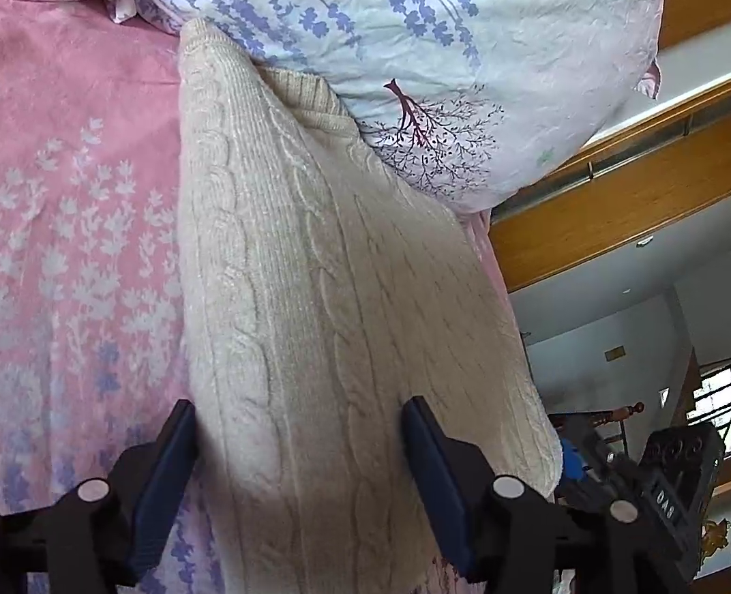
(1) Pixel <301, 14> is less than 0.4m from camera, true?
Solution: yes
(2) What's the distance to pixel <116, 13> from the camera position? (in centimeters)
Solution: Estimated at 13.9cm.
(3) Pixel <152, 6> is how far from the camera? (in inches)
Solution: It's roughly 5.9in from the lens.
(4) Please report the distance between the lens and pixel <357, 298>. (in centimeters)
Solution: Somewhere near 13.4cm.
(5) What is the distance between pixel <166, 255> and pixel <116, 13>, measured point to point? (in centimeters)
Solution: approx 13.2cm
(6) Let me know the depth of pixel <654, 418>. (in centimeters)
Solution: It's roughly 401.5cm from the lens.
